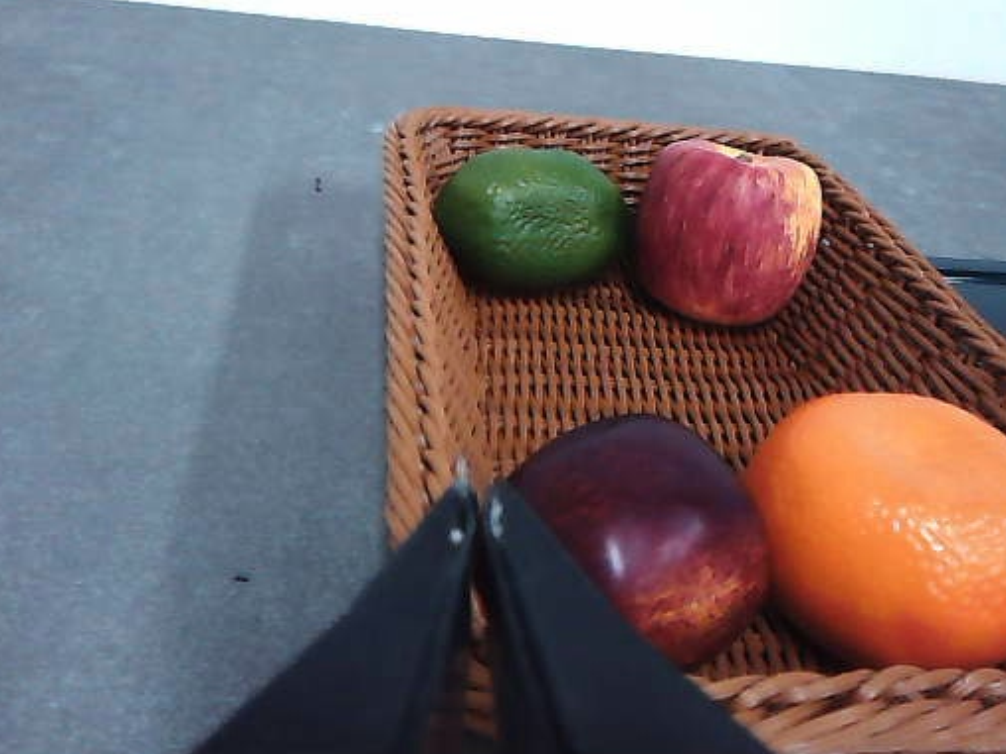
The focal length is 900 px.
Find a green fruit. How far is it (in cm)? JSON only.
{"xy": [531, 216], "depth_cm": 34.8}
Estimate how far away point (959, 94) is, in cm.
75.6
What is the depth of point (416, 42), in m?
0.69
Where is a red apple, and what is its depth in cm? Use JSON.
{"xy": [729, 228], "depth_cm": 33.6}
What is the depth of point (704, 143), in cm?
36.0
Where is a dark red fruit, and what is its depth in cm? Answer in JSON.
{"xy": [660, 535], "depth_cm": 19.7}
